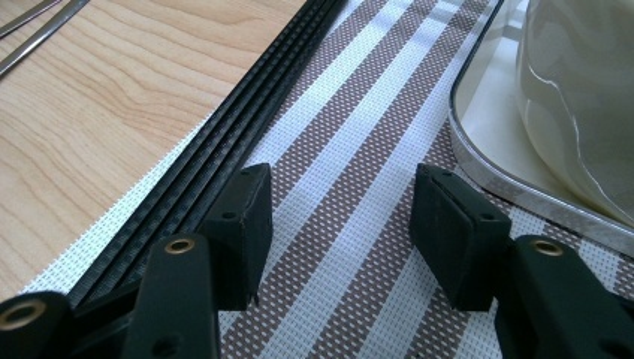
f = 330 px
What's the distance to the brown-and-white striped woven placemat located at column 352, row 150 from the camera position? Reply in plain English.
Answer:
As far as I can tell, the brown-and-white striped woven placemat located at column 352, row 150 is 12.4 cm from the camera.
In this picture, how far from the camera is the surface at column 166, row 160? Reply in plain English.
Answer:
The distance between the lens and the surface at column 166, row 160 is 12.2 cm.
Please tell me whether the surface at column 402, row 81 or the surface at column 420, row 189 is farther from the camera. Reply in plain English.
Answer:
Comparing the surface at column 420, row 189 and the surface at column 402, row 81, the more distant object is the surface at column 402, row 81.
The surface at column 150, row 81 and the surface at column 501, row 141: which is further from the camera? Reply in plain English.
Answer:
Measured from the camera, the farther of the surface at column 150, row 81 and the surface at column 501, row 141 is the surface at column 150, row 81.
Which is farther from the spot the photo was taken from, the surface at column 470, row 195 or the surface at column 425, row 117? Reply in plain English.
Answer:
Out of the surface at column 470, row 195 and the surface at column 425, row 117, the one further from the camera is the surface at column 425, row 117.
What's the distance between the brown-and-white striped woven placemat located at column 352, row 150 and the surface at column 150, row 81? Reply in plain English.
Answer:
Taking depth into account, the brown-and-white striped woven placemat located at column 352, row 150 and the surface at column 150, row 81 are 9.5 cm apart.
